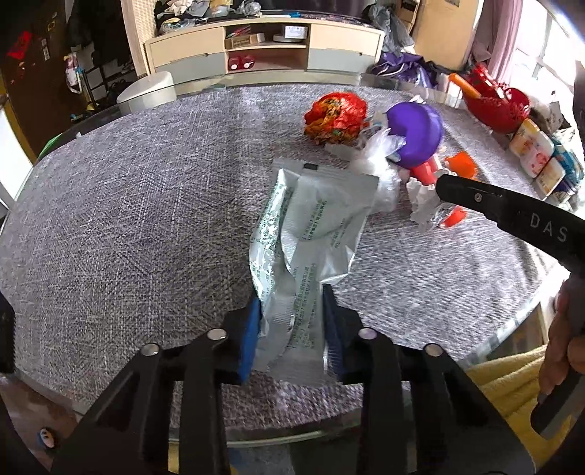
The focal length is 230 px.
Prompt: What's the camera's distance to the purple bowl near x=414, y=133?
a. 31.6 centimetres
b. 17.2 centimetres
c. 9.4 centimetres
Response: b. 17.2 centimetres

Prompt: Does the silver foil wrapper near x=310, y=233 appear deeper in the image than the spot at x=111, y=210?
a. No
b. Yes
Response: a. No

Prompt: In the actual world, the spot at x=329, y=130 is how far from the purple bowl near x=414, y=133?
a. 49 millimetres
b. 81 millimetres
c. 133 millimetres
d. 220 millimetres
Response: b. 81 millimetres

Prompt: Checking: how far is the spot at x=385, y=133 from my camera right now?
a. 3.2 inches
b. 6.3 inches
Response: b. 6.3 inches

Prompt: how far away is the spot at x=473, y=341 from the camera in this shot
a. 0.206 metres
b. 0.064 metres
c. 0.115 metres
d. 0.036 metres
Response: c. 0.115 metres

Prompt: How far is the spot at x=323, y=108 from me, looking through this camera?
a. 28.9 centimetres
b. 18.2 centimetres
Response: b. 18.2 centimetres

